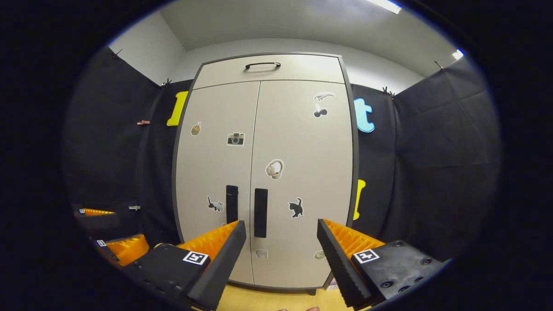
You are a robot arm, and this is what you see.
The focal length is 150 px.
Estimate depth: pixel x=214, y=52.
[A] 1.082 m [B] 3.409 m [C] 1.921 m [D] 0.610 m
[A] 1.082 m
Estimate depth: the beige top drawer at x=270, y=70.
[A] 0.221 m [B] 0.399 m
[B] 0.399 m
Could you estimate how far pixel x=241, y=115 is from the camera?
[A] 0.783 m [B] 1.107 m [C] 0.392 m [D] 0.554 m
[C] 0.392 m
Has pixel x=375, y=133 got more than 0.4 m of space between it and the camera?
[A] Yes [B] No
[A] Yes
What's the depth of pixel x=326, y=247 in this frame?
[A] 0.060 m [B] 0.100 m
[B] 0.100 m
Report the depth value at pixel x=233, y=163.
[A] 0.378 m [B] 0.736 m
[A] 0.378 m
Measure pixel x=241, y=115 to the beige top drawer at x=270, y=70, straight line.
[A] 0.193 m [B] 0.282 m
[A] 0.193 m
